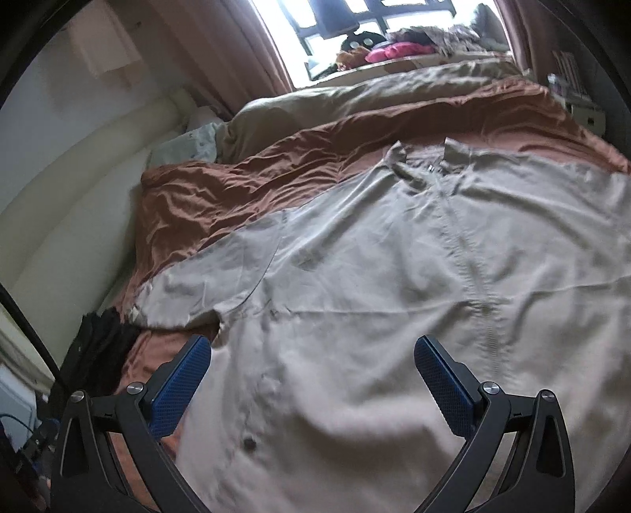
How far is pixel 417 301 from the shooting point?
0.841ft

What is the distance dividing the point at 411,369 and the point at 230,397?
21.2 cm

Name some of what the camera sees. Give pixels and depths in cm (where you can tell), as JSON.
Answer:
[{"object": "bunched tan duvet", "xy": [375, 98], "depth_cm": 69.7}, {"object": "window sill", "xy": [396, 66]}, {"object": "large beige jacket", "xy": [394, 276], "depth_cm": 29.5}]

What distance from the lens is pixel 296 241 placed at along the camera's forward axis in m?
0.44

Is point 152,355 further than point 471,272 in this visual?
Yes

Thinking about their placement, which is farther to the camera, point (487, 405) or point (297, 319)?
point (297, 319)

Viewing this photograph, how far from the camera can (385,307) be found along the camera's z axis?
10.66 inches

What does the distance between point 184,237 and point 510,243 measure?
2.531 ft

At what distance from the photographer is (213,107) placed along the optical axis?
3.914 feet

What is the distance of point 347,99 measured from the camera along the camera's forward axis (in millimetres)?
776

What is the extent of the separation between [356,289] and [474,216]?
0.21 m

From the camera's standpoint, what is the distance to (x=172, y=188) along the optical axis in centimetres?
75.7

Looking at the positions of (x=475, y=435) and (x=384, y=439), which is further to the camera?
(x=384, y=439)

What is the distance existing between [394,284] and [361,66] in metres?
1.62

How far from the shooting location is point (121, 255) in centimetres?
78.3

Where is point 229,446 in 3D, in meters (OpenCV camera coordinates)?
(-0.094, 0.202, 0.206)

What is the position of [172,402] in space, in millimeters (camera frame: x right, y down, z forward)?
(-51, 49, 67)

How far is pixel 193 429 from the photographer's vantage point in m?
0.23
